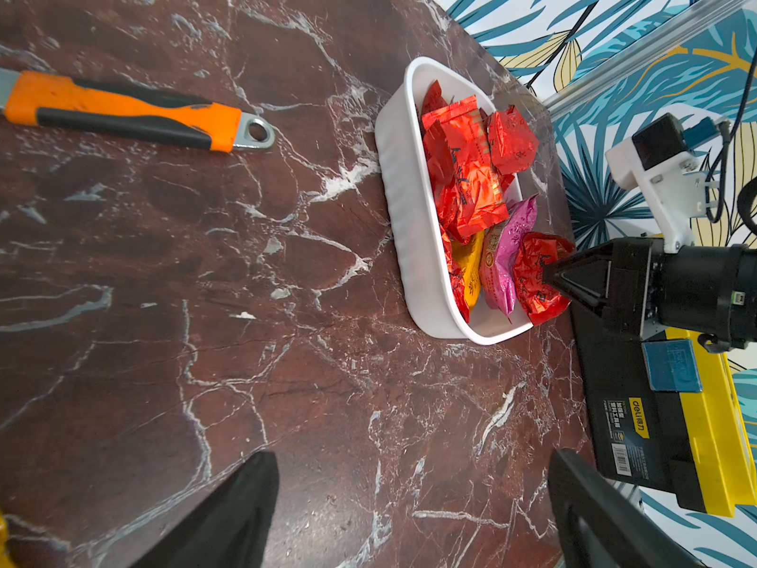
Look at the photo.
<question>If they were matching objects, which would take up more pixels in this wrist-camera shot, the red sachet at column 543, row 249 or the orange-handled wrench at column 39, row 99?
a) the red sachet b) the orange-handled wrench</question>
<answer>b) the orange-handled wrench</answer>
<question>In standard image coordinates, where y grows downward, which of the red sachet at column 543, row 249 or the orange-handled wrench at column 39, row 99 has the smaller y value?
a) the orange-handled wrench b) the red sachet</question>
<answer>a) the orange-handled wrench</answer>
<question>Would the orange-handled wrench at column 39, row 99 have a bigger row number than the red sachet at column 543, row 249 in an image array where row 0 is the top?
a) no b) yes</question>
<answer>a) no</answer>
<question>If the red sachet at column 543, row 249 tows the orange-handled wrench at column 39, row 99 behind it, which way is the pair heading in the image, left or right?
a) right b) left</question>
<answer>a) right</answer>
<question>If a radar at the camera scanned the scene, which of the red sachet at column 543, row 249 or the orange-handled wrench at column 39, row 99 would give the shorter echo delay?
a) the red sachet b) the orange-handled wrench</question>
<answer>b) the orange-handled wrench</answer>
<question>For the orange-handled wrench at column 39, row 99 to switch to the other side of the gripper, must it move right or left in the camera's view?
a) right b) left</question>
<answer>a) right</answer>
